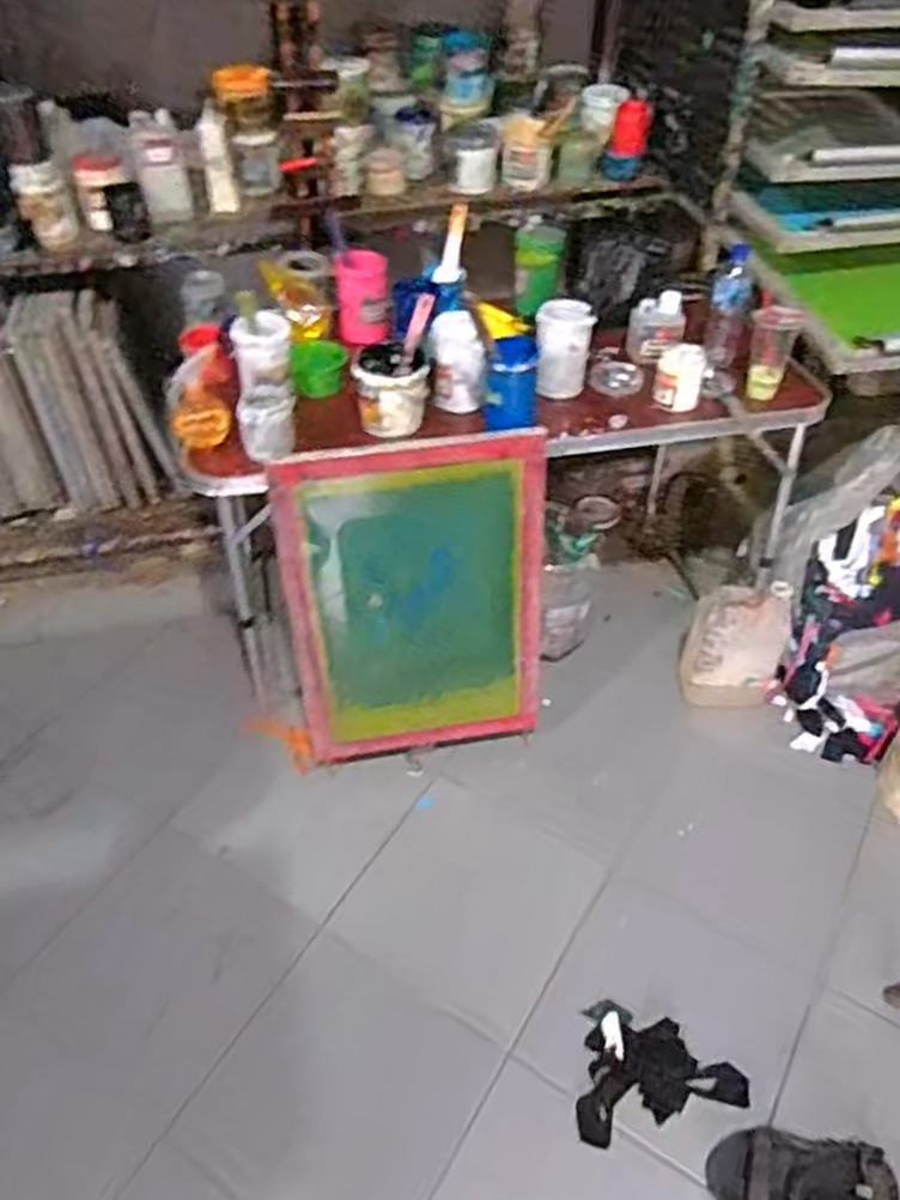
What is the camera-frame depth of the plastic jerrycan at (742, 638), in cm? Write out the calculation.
Edges: (734, 584), (734, 707)
Real span across the view: about 26.8 cm
Apparent span = 707 - 584 = 123 px
Focal length: about 860 px
Depth = focal length * real span / apparent span = 860 * 26.8 / 123 = 187.4 cm
